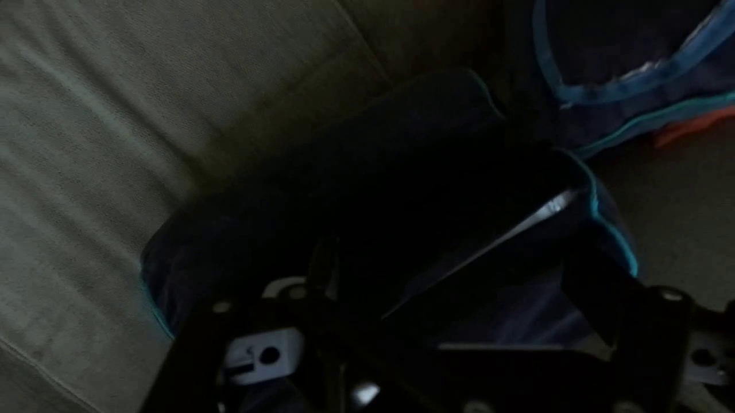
Input: i need the depth for pixel (267, 59)
[centimetres]
Output: Approx. 48.5 cm.
Input: Which is nearer in depth, pixel (676, 154) or pixel (651, 127)?
Output: Pixel (651, 127).
Input: Find the real distance, not the image one, between pixel (701, 234) and pixel (676, 154). [centimetres]
Output: Approx. 9.8 cm.
Input: Range to pixel (701, 234) (centimetres)?
Output: Approx. 39.5 cm.
Input: How far does the camera sit from pixel (158, 257) (centimetres)?
Output: Approx. 40.8 cm.
Input: distance from camera to pixel (703, 207) (centimetres)?
Output: Approx. 41.0 cm.
